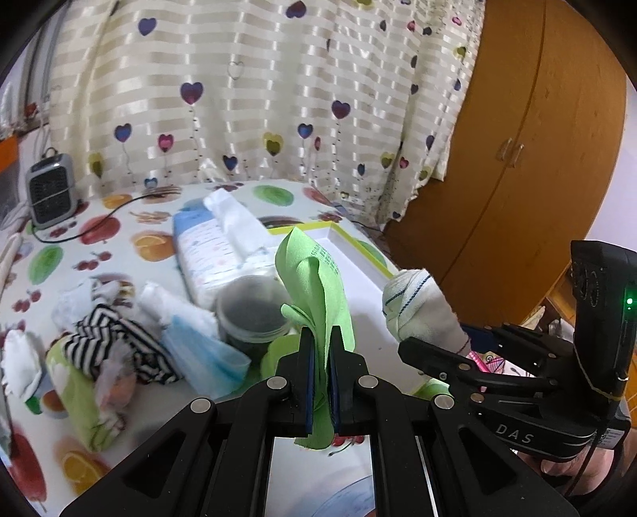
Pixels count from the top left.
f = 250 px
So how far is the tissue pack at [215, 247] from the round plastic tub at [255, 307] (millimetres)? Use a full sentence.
The direct distance between the tissue pack at [215, 247] and the round plastic tub at [255, 307] works out to 78 millimetres.

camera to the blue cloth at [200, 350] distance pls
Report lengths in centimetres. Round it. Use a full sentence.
The camera is separated from the blue cloth at [200, 350] by 18 centimetres.

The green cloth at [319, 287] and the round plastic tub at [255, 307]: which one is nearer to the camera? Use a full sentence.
Depth-wise, of the green cloth at [319, 287] and the round plastic tub at [255, 307], the nearer is the green cloth.

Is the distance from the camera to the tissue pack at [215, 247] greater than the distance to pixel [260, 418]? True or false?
true

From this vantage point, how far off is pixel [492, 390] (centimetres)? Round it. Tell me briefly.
Pixel [492, 390] lies at roughly 9 centimetres from the camera.

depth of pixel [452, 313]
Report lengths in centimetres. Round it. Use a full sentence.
In this image, the depth of pixel [452, 313] is roughly 15 centimetres.

